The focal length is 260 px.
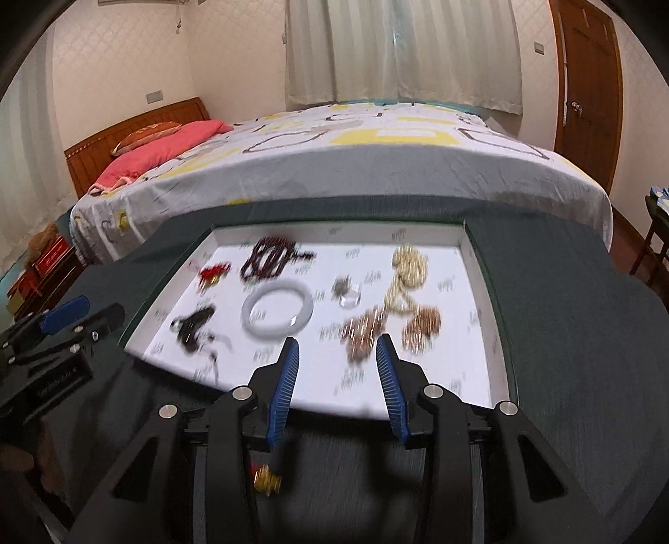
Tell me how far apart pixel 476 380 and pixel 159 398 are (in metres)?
0.263

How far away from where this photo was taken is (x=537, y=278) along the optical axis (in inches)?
8.98

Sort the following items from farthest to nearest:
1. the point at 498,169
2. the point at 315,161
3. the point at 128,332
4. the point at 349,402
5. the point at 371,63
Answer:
the point at 371,63 > the point at 315,161 > the point at 498,169 > the point at 128,332 > the point at 349,402

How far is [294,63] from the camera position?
128.1 centimetres

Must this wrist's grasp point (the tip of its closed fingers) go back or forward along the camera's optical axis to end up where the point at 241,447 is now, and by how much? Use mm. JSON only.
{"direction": "back", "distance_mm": 76}

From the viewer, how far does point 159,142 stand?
95.8 centimetres

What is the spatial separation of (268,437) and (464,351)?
166 mm

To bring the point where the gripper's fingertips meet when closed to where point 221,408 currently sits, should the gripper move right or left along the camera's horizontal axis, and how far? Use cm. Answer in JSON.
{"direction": "left", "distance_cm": 3.7}

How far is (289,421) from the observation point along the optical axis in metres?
0.156

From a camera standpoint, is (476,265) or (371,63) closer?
(476,265)

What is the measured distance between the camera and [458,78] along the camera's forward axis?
111.6 cm

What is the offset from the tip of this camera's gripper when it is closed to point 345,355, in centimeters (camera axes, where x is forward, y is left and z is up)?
(6.3, -0.4, -2.1)

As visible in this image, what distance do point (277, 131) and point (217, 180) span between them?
1.414 feet

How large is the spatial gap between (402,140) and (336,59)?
1444 millimetres

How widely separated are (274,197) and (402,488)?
0.502 m

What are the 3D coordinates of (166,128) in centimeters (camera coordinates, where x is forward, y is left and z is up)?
(103.0, 98.7, 87.5)

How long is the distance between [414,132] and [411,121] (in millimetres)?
225

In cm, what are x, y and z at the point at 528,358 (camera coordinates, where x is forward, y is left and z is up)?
(16.2, -15.7, -6.5)

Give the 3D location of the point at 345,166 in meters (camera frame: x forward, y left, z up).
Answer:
(0.431, -0.013, 0.205)

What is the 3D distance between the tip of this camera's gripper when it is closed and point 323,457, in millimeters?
77

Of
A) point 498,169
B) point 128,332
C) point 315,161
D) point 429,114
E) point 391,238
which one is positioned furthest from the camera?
point 429,114

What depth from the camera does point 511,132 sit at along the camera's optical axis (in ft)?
4.259

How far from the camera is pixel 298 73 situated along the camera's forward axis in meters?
1.336

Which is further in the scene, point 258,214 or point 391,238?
point 258,214

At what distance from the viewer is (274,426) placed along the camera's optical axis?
67 millimetres

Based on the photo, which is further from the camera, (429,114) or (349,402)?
(429,114)

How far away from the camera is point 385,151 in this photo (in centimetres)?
40.2
